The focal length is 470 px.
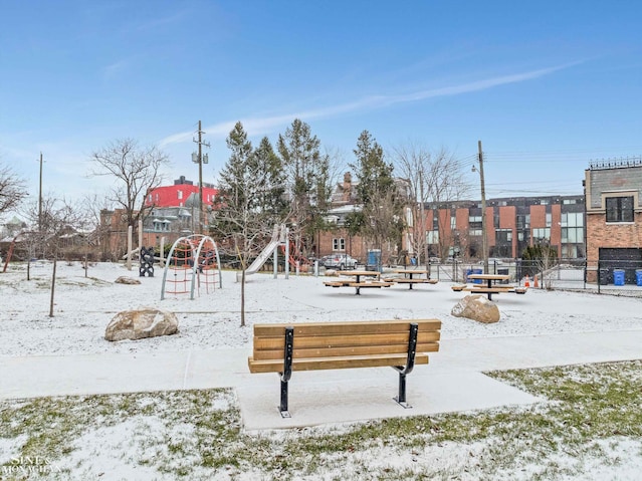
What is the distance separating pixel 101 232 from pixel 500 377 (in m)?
35.9

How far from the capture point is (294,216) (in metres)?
48.1

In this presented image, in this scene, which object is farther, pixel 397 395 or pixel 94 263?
pixel 94 263

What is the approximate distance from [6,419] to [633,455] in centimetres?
551

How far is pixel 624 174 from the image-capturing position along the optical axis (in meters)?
29.3

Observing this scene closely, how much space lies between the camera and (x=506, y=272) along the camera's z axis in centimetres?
3252

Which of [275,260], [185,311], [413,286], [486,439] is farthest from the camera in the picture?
[275,260]

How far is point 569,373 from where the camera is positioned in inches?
251

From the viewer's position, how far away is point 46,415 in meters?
4.51

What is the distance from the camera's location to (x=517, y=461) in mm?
3616

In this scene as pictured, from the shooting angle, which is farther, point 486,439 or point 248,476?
point 486,439

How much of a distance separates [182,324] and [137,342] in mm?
1723

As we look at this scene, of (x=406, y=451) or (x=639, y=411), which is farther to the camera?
(x=639, y=411)

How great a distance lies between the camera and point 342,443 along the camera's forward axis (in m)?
3.89

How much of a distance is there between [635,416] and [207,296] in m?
13.7

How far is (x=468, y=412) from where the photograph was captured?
15.5ft

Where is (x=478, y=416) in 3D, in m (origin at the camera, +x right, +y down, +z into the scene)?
(1.56, 1.74, 4.60)

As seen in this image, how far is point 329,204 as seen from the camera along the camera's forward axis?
5178 centimetres

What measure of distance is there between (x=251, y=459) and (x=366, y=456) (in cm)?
89

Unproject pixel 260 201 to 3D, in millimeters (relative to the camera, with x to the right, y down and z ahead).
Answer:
(-6437, -4182, 49599)

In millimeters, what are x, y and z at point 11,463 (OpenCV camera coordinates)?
(-2314, 1667, 3479)

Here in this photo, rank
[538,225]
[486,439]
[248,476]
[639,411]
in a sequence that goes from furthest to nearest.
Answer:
1. [538,225]
2. [639,411]
3. [486,439]
4. [248,476]

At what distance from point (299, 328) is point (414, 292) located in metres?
14.2
